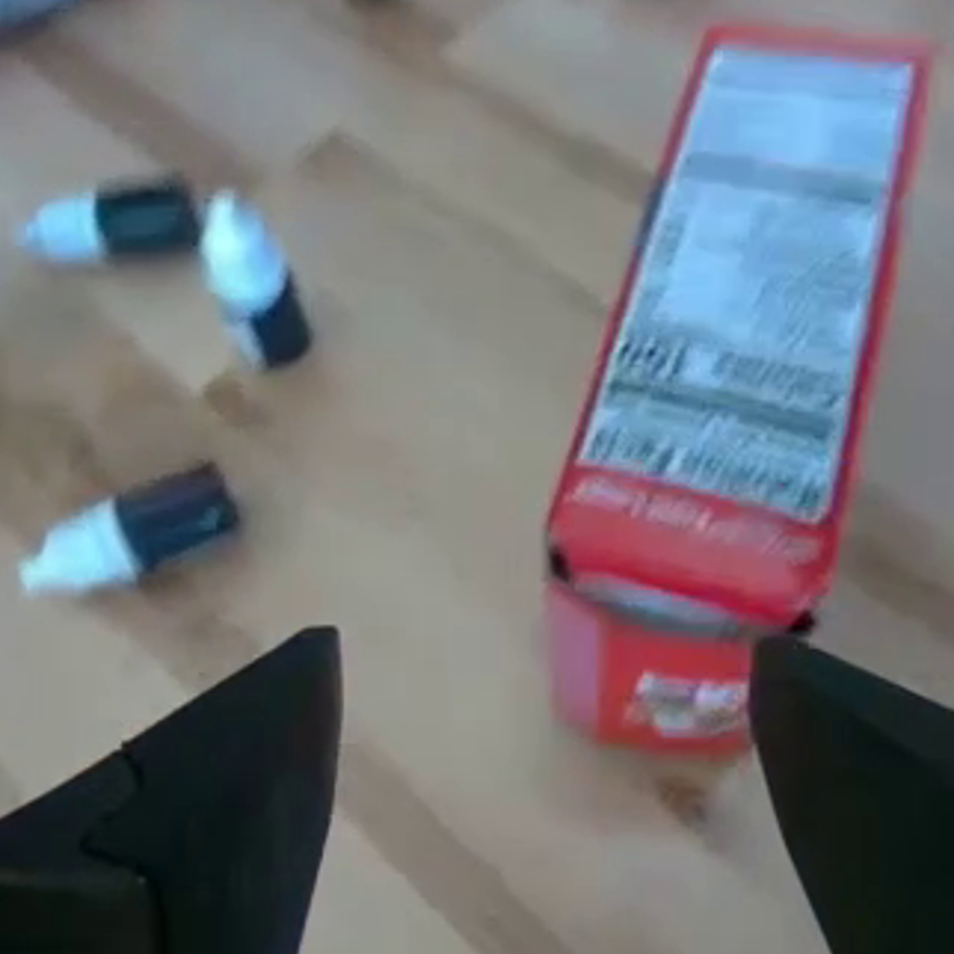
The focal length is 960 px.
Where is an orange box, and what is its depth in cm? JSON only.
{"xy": [700, 499], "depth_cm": 13.7}
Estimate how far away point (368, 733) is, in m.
0.201
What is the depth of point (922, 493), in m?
0.215
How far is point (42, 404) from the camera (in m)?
0.248
